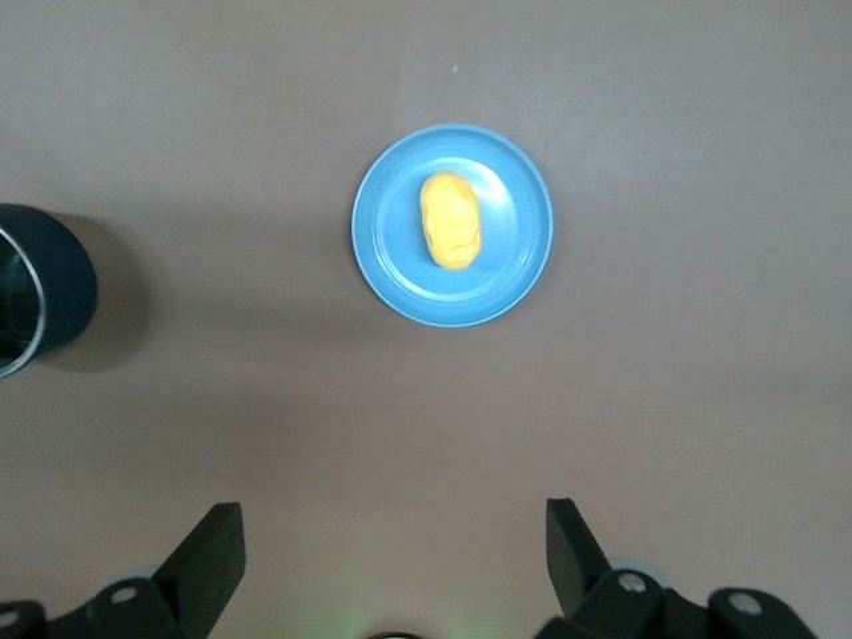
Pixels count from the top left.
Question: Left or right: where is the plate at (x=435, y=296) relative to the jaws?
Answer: Right.

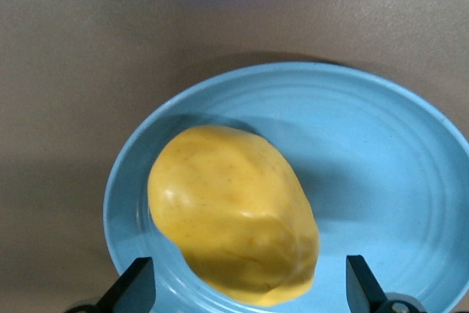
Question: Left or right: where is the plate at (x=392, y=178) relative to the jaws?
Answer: Right.

